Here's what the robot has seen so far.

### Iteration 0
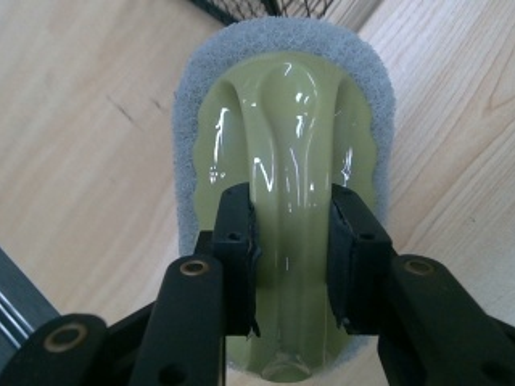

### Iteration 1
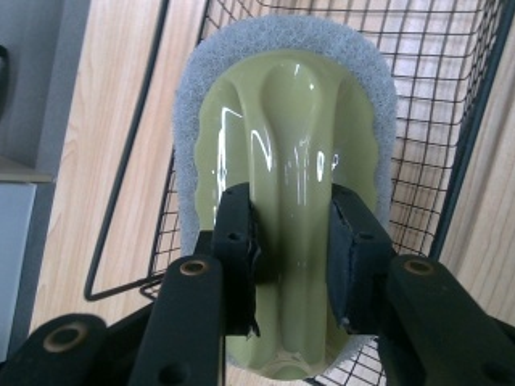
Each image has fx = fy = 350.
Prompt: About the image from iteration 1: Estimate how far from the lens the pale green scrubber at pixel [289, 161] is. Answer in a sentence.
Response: Measured from the camera, the pale green scrubber at pixel [289, 161] is 0.09 m away.

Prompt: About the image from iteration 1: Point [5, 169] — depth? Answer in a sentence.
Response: Point [5, 169] appears at a camera distance of 1.28 m.

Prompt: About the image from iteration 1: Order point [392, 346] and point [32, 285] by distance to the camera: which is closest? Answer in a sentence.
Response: Of point [392, 346] and point [32, 285], the one in front from the camera's view is point [392, 346].

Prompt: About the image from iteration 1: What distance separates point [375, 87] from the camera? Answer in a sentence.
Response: The distance from the camera to point [375, 87] comes out to 0.11 m.

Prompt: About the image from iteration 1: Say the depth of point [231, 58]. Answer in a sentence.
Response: The distance from the camera to point [231, 58] comes out to 0.10 m.

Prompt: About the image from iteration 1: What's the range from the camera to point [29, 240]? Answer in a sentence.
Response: The z-distance from the camera to point [29, 240] is 1.30 m.

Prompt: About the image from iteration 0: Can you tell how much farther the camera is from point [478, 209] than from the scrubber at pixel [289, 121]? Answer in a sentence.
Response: The front-to-back separation from the scrubber at pixel [289, 121] back to point [478, 209] is 0.10 m.

